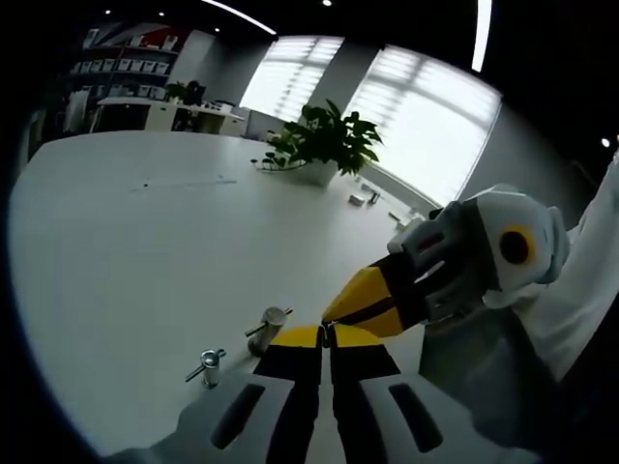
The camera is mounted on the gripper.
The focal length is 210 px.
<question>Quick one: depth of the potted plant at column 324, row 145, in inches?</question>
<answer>30.1 inches or so.</answer>
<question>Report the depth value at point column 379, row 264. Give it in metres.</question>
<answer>Depth: 0.126 metres.</answer>
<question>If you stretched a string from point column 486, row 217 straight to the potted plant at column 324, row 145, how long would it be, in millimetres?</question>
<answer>roughly 754 millimetres</answer>
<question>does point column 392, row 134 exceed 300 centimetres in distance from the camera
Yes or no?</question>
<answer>No.</answer>
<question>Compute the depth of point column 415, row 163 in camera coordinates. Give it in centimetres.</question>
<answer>Point column 415, row 163 sits about 214.9 centimetres away.</answer>
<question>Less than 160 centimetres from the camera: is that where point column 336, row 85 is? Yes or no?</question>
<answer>No.</answer>
